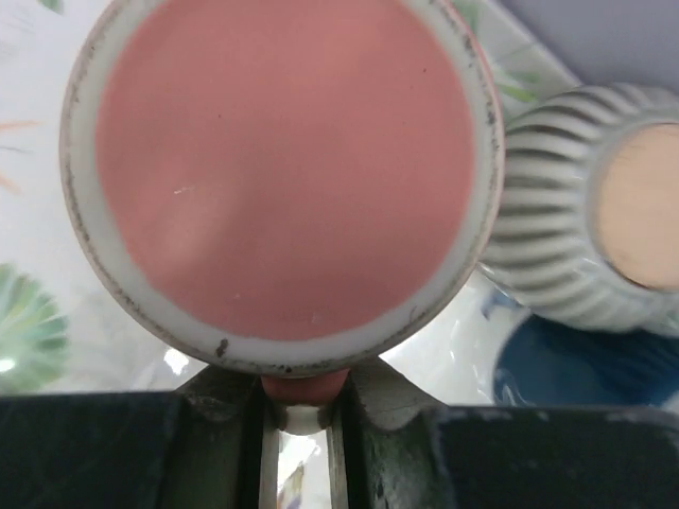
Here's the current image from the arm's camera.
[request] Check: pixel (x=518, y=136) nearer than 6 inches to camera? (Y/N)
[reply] N
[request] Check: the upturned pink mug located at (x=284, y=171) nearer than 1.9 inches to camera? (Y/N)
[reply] N
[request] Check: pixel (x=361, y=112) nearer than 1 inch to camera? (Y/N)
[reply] N
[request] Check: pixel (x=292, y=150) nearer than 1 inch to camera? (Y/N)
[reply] N
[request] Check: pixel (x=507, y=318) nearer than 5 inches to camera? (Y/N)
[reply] N
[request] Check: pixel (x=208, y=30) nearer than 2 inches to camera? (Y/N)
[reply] N
